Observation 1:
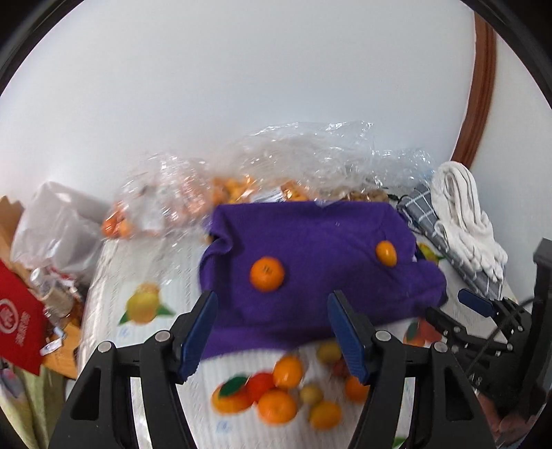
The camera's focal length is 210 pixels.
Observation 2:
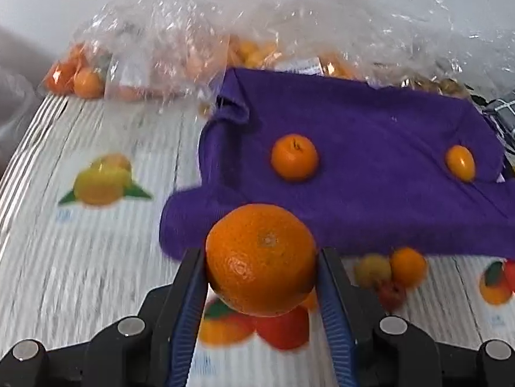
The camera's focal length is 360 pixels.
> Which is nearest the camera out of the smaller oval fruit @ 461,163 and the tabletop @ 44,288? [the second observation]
Pretty sure it's the tabletop.
